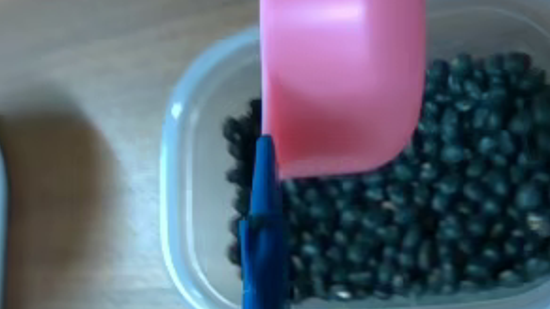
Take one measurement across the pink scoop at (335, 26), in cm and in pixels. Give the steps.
True size ≈ 3.8 cm
Edge pixels: (260, 26), (424, 26)
Size in pixels = 424 − 260 = 164 px
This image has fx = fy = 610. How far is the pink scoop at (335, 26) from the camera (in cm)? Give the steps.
Distance = focal length × true size / size in pixels = 610 × 3.8 / 164 = 14.1 cm
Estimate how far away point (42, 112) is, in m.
0.394
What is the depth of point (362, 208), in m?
0.248
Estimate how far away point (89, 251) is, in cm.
35.0
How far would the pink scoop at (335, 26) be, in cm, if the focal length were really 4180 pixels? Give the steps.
Distance = focal length × true size / size in pixels = 4180 × 3.8 / 164 = 96.9 cm
